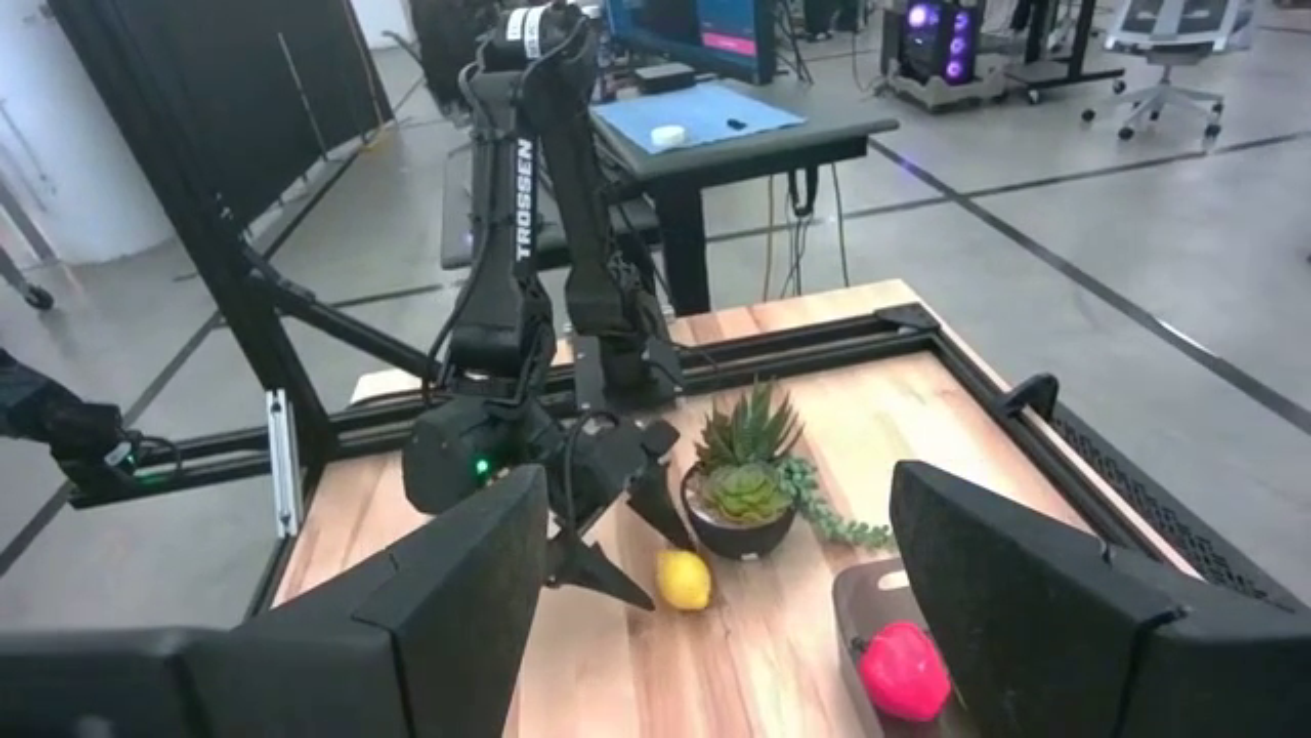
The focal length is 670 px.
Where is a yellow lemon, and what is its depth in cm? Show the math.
Position in the image: (681, 566)
Edges: (684, 552), (684, 609)
Size in pixels = 609 − 552 = 57 px
Real size ≈ 4.4 cm
Distance from the camera = focal length × real size / size in pixels = 670 × 4.4 / 57 = 51.7 cm
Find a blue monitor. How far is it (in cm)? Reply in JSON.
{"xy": [711, 33], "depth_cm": 98.9}
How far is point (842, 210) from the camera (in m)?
3.376
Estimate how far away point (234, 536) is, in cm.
190.8
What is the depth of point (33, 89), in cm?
326.6
